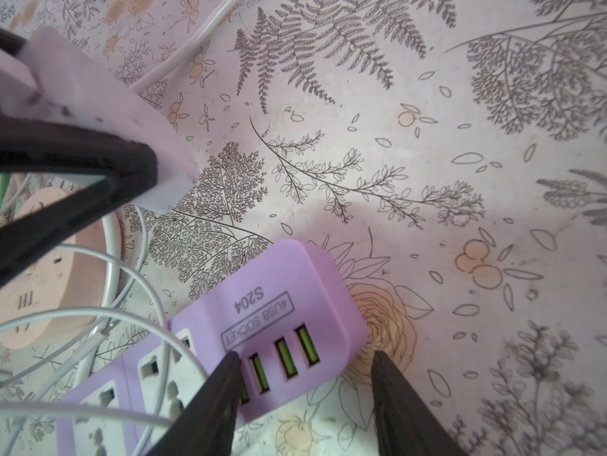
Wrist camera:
Input: What distance separates the purple power strip near (274, 300) from the camera?
(A) 0.15 m
(B) 0.09 m
Output: (B) 0.09 m
Input: Looking at this photo, what's the depth of the spot at pixel (436, 203)?
(A) 0.17 m
(B) 0.27 m
(C) 0.11 m
Output: (C) 0.11 m
Input: Need the closer of the spot at pixel (94, 437) and the spot at pixel (321, 304) to the camera.
(A) the spot at pixel (94, 437)
(B) the spot at pixel (321, 304)
Output: (B) the spot at pixel (321, 304)
Input: Who's closer to the camera, the spot at pixel (267, 110) or the spot at pixel (163, 23)?
(A) the spot at pixel (267, 110)
(B) the spot at pixel (163, 23)
Output: (A) the spot at pixel (267, 110)
Input: What is the distance between the camera and the spot at pixel (288, 275)?
(A) 0.09 m
(B) 0.04 m
Output: (A) 0.09 m
Input: What's the camera's distance to the spot at pixel (559, 344)?
(A) 0.15 m
(B) 0.09 m
Output: (B) 0.09 m
